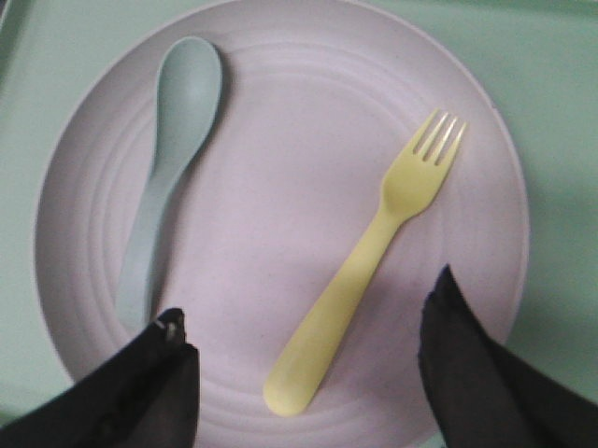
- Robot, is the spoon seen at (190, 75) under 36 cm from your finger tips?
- Yes.
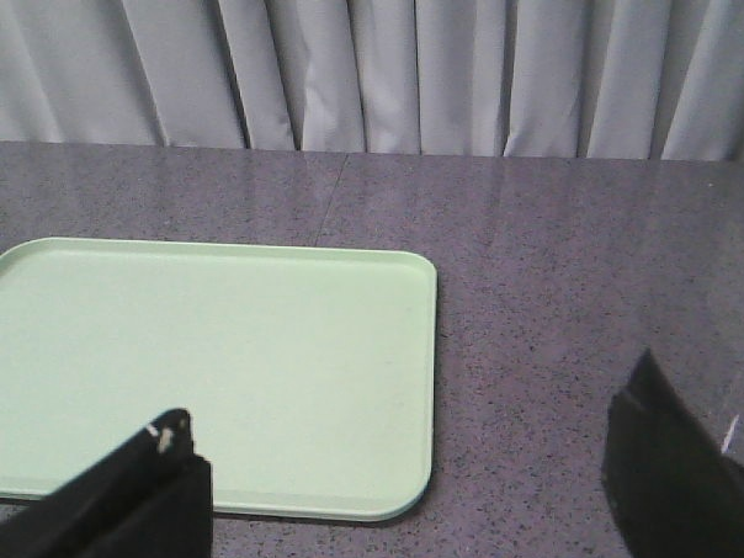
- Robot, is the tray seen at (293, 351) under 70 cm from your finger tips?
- Yes.
